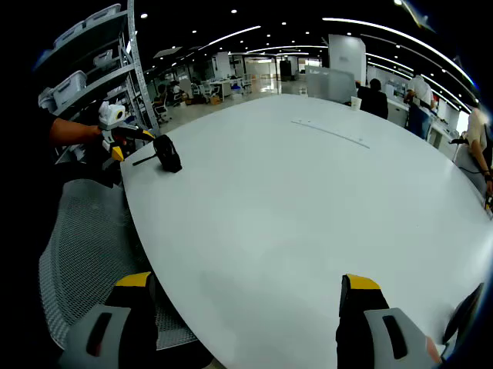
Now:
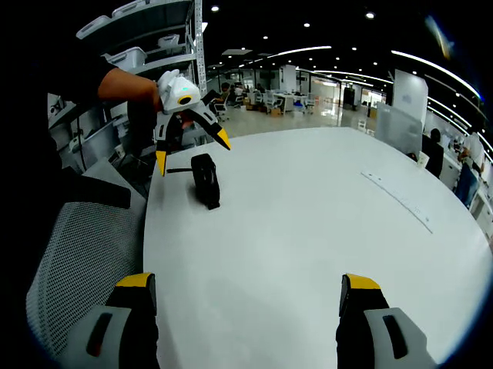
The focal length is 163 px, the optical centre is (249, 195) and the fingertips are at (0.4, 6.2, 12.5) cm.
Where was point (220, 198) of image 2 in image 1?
[181, 163]
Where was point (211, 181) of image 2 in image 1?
[171, 152]
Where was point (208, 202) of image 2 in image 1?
[173, 168]
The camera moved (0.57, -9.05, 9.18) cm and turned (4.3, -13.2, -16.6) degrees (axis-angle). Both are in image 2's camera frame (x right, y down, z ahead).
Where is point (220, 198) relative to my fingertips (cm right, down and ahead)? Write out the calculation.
Match in image 1: (181, 163)
Lens distortion: too large to triangulate
Estimated depth ~ 33.8 cm
Right of the camera = (x - centre x) * depth / focal length = (220 - 249) * 33.8 / 163 = -6.0 cm
Down from the camera = (y - centre y) * depth / focal length = (198 - 195) * 33.8 / 163 = 0.6 cm
From the fingertips = (right, down, depth) - fingertips = (-6.0, 0.6, 33.8) - (0.4, 6.2, 12.5) = (-6.4, -5.6, 21.3) cm
Would closing now pinch that exact spot? no
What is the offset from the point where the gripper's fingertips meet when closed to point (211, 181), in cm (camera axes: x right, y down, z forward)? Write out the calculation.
Match in image 1: (171, 152)
Lens distortion: too large to triangulate
Estimated depth ~ 31.2 cm
Right of the camera ~ -7.4 cm
Down from the camera ~ -2.8 cm
From the fingertips = (right, down, depth) - fingertips = (-7.4, -2.8, 31.2) - (0.4, 6.2, 12.5) = (-7.8, -9.0, 18.7) cm
Would closing now pinch that exact spot? no
